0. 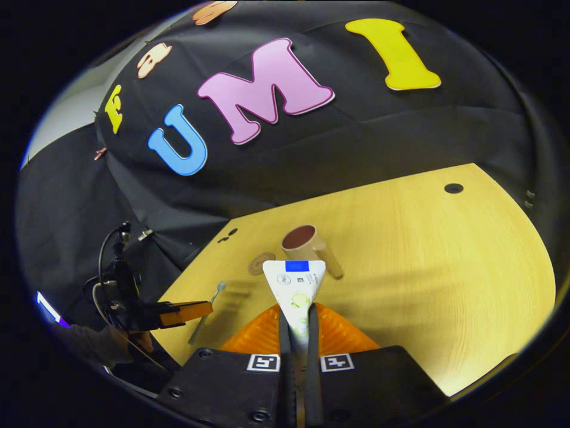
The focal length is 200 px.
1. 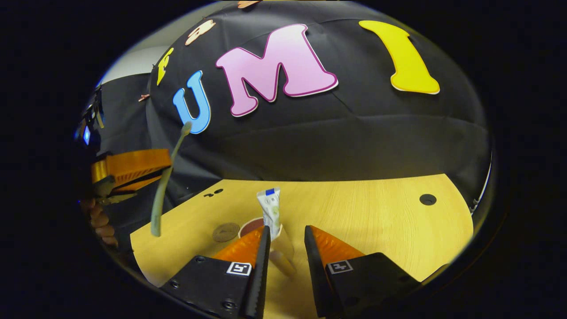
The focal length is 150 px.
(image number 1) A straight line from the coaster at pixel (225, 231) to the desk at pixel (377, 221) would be 38.2 centimeters long.
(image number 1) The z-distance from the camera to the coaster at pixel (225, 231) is 33.3 centimeters.
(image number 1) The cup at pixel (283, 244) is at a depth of 19.6 centimeters.
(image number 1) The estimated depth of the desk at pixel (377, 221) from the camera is 23.3 centimeters.
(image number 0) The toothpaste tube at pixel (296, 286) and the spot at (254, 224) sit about 66.9 centimeters from each other.
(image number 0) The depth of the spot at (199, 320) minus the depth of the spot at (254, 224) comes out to -40.5 centimeters.
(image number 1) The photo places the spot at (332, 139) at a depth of 37.9 centimeters.
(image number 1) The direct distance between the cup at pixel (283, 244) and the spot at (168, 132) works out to 99.6 centimeters.
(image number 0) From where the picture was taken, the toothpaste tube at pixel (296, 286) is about 12.6 centimeters away.
